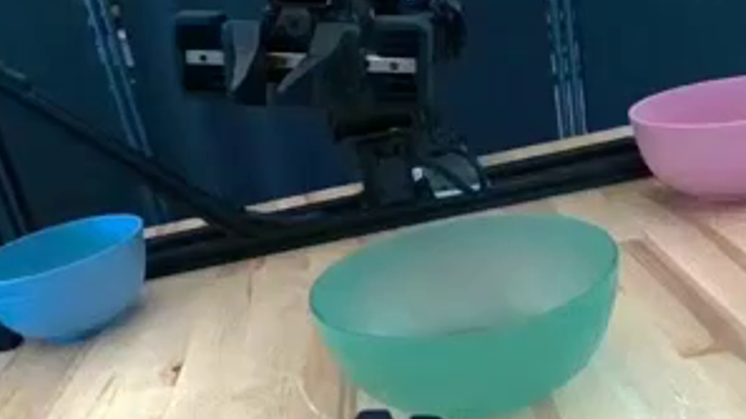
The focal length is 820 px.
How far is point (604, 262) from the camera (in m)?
0.446
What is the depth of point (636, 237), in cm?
61.2
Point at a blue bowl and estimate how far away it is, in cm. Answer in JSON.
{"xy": [56, 282], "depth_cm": 62.9}
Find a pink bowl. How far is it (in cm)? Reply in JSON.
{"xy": [732, 131], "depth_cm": 58.2}
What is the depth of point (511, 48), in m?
1.429
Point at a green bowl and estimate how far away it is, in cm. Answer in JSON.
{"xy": [463, 312], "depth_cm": 52.5}
